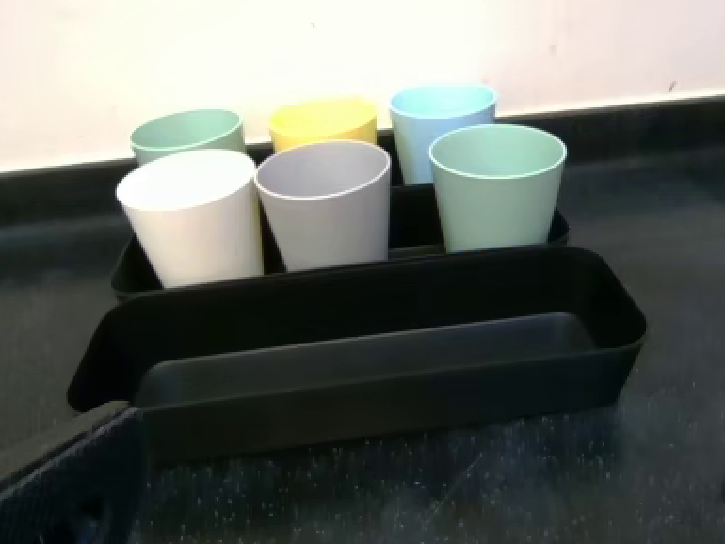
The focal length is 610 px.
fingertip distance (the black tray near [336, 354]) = 24.4 cm
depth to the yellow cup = 41.8 cm
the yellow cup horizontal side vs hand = left
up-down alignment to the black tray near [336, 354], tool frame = 12.1 cm down
